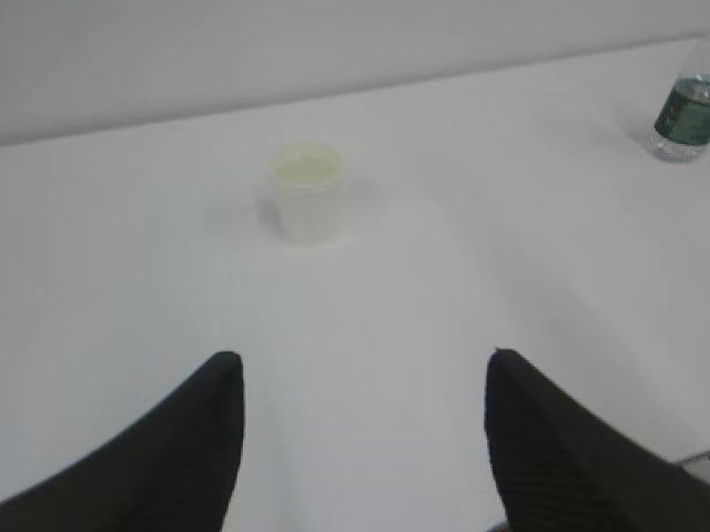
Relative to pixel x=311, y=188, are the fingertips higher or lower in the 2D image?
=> In the 2D image, the fingertips appear lower than pixel x=311, y=188.
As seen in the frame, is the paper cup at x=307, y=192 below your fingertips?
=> No.
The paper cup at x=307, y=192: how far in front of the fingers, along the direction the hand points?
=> About 36.6 cm along the axis.
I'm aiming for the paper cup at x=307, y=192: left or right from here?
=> Should be left.
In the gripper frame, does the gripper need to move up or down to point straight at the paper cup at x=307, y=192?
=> You'd move down.
